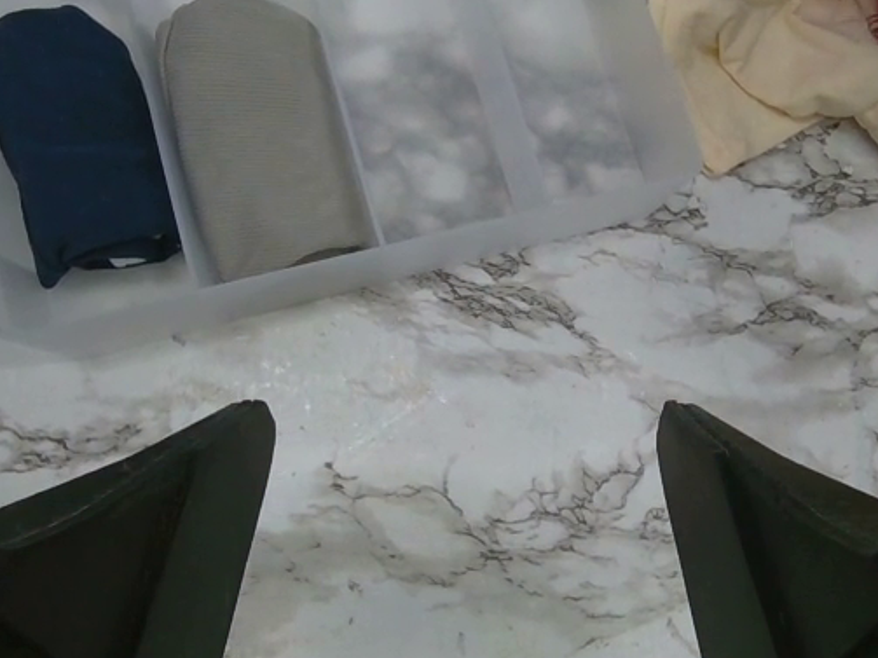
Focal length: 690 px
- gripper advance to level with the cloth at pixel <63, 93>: 169 millimetres
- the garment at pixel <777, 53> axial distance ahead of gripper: 276 millimetres
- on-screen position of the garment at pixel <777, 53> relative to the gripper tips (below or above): above
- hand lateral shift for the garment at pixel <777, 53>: 163 millimetres right
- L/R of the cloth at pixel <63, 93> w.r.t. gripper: left
